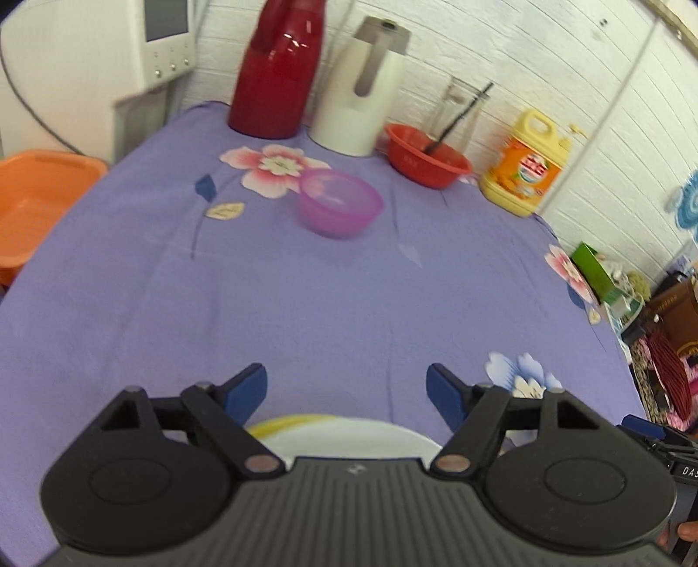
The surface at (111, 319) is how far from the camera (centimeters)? 19.6
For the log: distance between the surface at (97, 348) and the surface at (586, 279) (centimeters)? 110.0
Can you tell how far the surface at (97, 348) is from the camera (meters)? 0.176
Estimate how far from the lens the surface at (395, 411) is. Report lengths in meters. 0.241
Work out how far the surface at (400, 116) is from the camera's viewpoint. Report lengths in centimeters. 62.8
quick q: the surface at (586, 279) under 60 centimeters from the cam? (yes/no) No.
